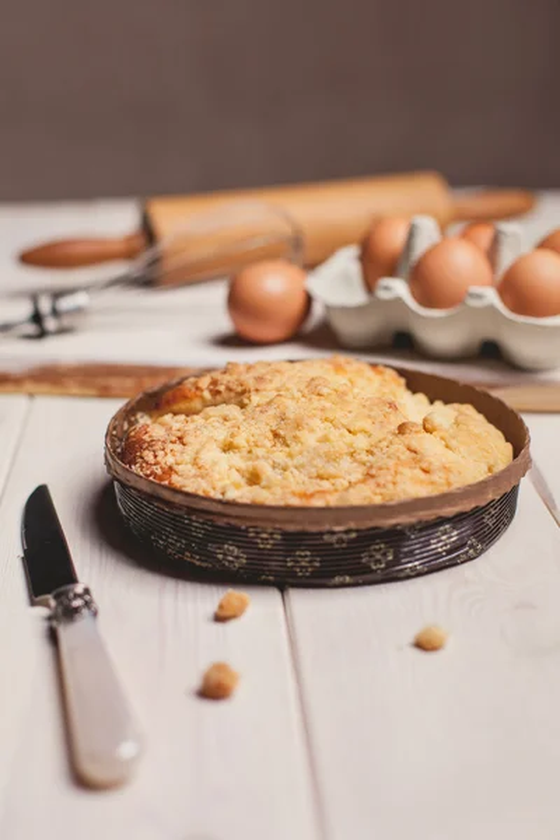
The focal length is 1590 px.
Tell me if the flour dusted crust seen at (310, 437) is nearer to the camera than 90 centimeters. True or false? True.
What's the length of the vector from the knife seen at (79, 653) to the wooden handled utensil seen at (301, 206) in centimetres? Roughly 70.5 centimeters.
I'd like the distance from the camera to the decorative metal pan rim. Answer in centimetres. Roughly 63.4 centimeters.
